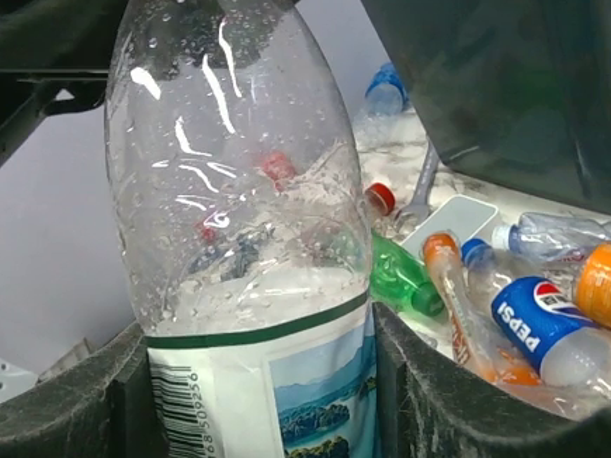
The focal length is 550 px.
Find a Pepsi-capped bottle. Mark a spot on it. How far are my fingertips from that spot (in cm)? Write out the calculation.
Where the fingertips would meet: at (280, 315), depth ≈ 14.9 cm
Pepsi-capped bottle: at (568, 350), depth ≈ 39.7 cm
Forward = object depth - fingertip depth = 39.7 - 14.9 = 24.8 cm
Right of the fingertips ≈ 19.9 cm
Down from the fingertips ≈ 5.9 cm
Total distance = sqrt(forward^2 + right^2 + down^2) = sqrt(24.8^2 + 19.9^2 + 5.9^2) = 32.3 cm
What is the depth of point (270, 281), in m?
0.108
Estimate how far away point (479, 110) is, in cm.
56.2
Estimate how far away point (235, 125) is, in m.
0.109
